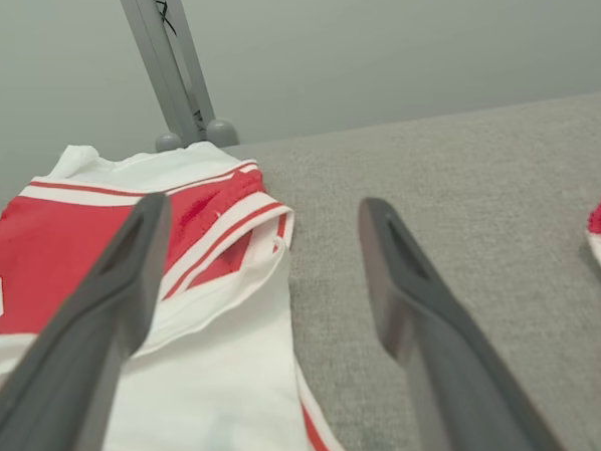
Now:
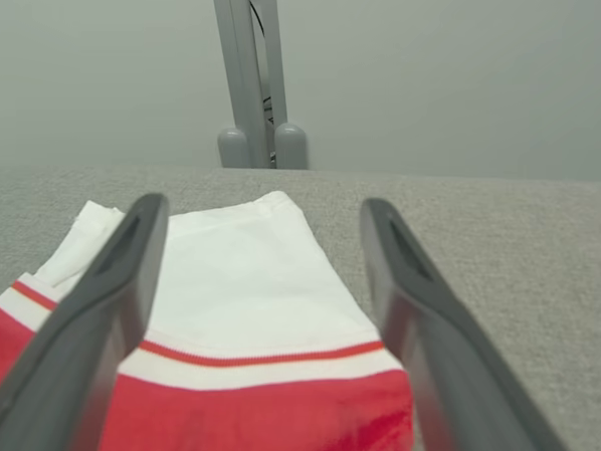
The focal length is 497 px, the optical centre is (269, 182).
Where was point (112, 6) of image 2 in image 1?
[34, 39]
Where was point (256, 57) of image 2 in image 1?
[176, 65]
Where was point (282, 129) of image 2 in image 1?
[212, 125]
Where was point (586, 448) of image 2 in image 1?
hidden
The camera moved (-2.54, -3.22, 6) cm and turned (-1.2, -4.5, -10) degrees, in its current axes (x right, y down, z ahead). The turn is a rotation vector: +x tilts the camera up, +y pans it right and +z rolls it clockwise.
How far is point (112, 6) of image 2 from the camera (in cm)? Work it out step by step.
In image 1: (34, 39)
Lens distortion: small
With the camera's turn undone = (34, 39) rotated by (1.2, 4.5, 10) degrees = (107, -2)
Shift in y = -2 - 6 = -8 px, too small to triangulate
Depth by eye ≈ 56.7 cm
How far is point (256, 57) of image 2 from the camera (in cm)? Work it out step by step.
In image 1: (176, 65)
Lens distortion: small
With the camera's turn undone = (176, 65) rotated by (1.2, 4.5, 10) degrees = (238, 44)
Shift in x = 238 - 256 = -18 px
Pixels from centre = 238 - 269 = -31 px
Depth = (focal length * move right - pixels from centre * move ahead) / shift = (497 * (-2.54) - (-31) * 6) / (-18) = (-1262.38 - (-186)) / (-18) = -1076.38 / (-18) = 59.8 cm
